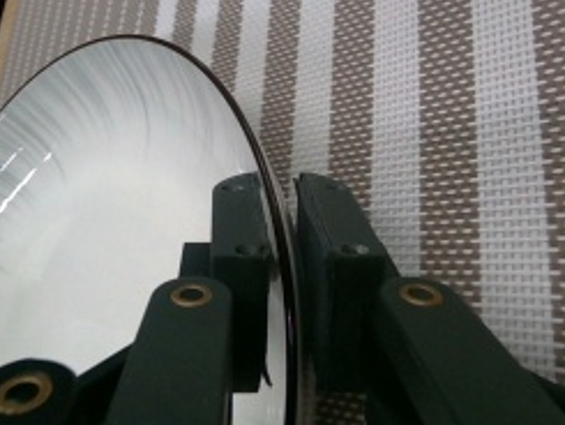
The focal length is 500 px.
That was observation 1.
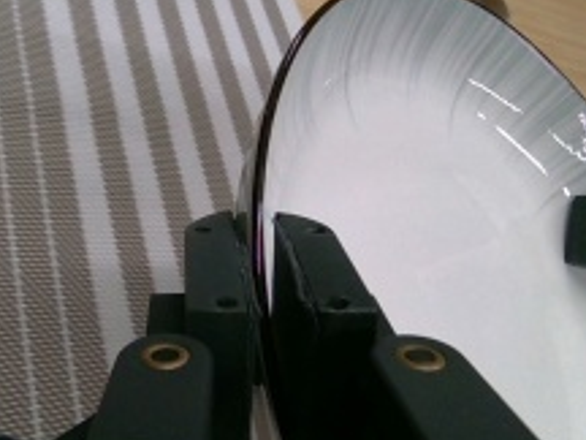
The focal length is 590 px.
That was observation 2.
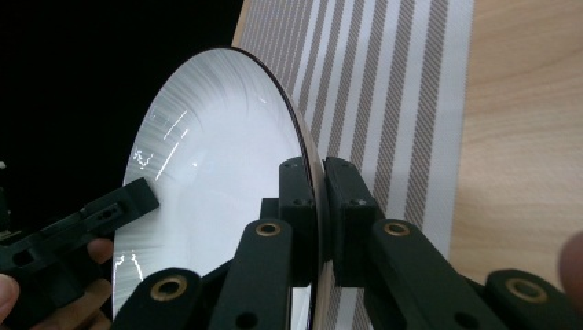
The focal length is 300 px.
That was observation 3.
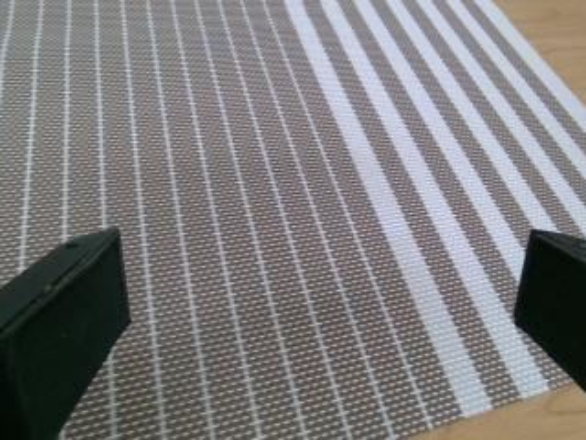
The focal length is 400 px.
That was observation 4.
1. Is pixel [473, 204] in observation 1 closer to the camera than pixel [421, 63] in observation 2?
yep
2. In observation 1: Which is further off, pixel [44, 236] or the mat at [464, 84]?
pixel [44, 236]
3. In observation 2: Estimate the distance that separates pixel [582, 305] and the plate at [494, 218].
approx. 1.7 inches
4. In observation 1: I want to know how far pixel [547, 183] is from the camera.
approx. 3.6 inches
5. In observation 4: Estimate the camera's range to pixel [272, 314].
approx. 5.2 inches
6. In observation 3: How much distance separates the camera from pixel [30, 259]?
approx. 6.6 inches
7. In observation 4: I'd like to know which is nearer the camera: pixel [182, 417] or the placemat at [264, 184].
pixel [182, 417]
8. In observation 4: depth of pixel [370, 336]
approx. 5.2 inches
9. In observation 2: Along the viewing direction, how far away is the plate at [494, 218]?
approx. 8.3 inches
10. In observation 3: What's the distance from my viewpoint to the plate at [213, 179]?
approx. 7.2 inches
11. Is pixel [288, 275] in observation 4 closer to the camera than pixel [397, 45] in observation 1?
nope
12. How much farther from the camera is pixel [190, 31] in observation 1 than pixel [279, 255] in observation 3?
4.2 inches
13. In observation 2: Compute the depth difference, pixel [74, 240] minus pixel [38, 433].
approx. 1.3 inches
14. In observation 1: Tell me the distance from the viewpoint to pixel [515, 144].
approx. 3.8 inches
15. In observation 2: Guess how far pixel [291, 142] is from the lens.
approx. 6.5 inches
